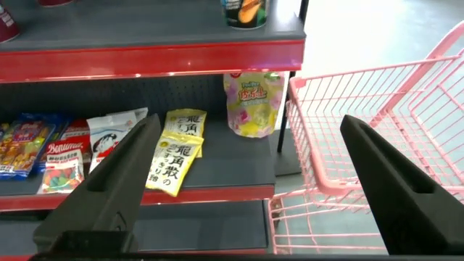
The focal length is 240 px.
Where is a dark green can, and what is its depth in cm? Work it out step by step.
Location: (245, 11)
Edge pixels: (225, 14), (267, 14)
Span in pixels = 267 - 225 = 42 px
Physical span ≈ 5.6 cm
Distance = focal length · physical span / span in pixels = 240 · 5.6 / 42 = 32.0 cm
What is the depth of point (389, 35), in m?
2.065
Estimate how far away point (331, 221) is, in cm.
106.1
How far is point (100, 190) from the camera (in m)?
0.078
